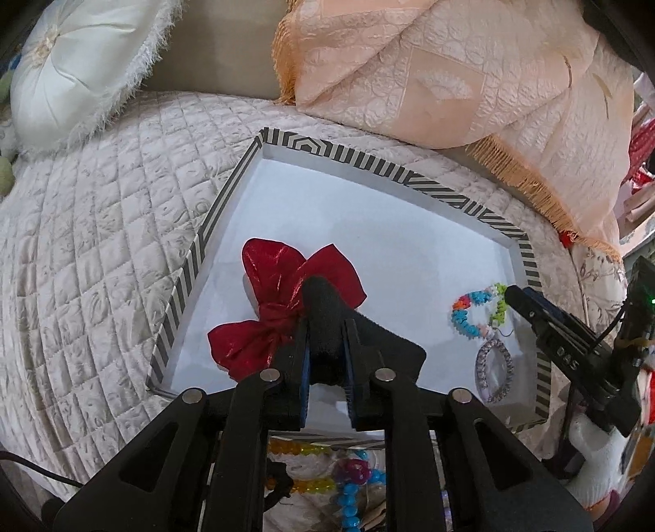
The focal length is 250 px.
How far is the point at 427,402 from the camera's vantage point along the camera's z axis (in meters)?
0.067

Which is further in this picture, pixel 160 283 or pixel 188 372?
pixel 160 283

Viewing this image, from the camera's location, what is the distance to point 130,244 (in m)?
0.166

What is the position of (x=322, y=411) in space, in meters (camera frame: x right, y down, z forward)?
(-0.001, 0.093, 0.146)

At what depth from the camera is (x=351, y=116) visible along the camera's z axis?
0.289m

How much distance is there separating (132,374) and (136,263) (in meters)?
0.087

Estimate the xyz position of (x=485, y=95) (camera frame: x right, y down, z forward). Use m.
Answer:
(0.204, -0.219, 0.214)

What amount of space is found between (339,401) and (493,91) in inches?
14.85

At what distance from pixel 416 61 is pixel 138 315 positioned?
39.0 cm

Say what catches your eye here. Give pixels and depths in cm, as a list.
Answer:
- red bow [283, 311]: 14.4 cm

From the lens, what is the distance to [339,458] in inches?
5.28

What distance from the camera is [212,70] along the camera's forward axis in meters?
0.275

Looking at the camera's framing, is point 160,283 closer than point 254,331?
No

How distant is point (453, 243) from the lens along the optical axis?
9.42 inches

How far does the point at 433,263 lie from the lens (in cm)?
22.0

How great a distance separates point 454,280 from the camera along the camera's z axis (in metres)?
0.218

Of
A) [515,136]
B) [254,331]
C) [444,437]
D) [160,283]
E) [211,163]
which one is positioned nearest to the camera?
[444,437]

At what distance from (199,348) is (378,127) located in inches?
12.59
